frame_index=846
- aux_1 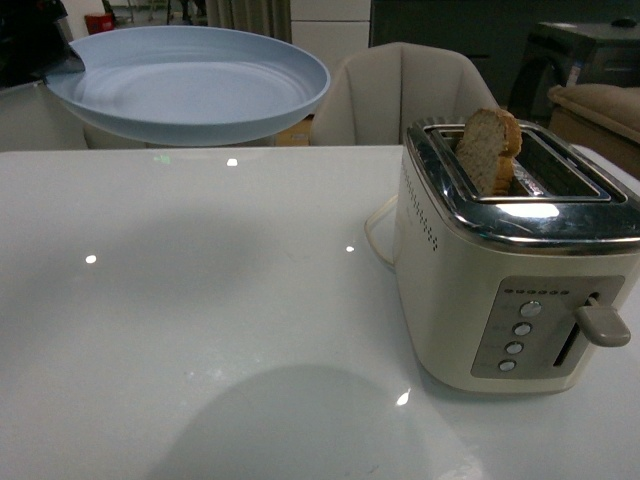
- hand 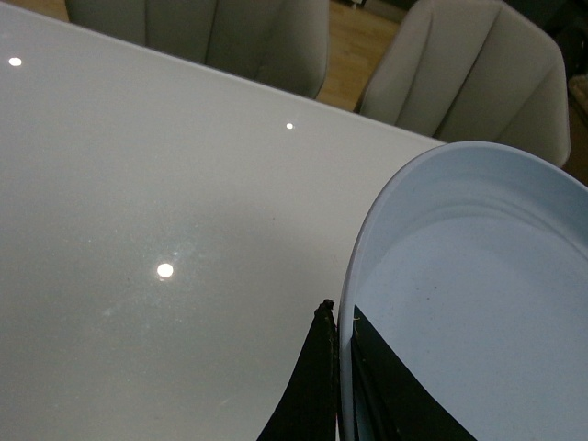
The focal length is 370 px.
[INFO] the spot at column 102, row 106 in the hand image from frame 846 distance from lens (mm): 490
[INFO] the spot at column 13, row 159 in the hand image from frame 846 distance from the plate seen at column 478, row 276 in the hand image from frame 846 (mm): 473
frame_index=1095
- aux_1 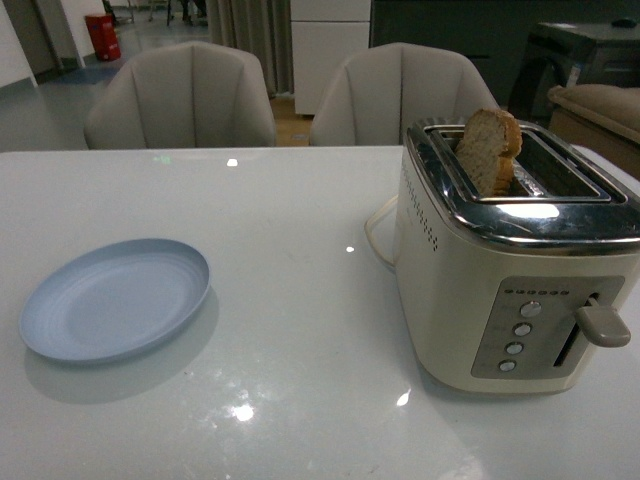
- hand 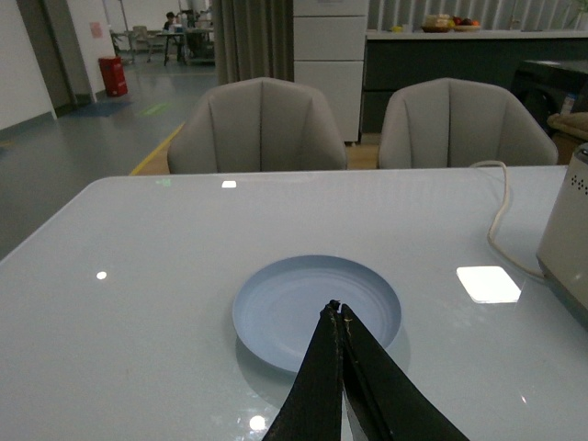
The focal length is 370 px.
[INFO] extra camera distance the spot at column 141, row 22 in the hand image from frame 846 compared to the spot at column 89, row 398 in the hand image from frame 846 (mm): 400
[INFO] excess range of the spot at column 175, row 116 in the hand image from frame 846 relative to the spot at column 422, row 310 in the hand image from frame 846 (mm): 390
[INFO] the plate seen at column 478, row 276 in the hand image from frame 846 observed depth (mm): 148
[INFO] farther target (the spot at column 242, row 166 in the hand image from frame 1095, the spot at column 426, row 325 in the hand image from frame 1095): spot at column 242, row 166 in the hand image from frame 1095
